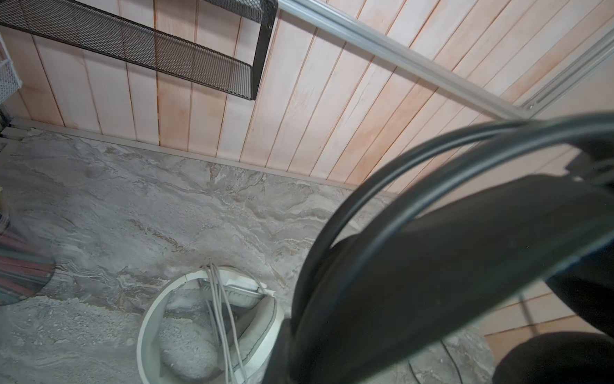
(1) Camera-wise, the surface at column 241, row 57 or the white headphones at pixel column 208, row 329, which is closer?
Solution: The white headphones at pixel column 208, row 329.
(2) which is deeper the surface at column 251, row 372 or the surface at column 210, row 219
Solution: The surface at column 210, row 219.
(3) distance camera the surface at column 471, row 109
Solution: Roughly 677 mm.
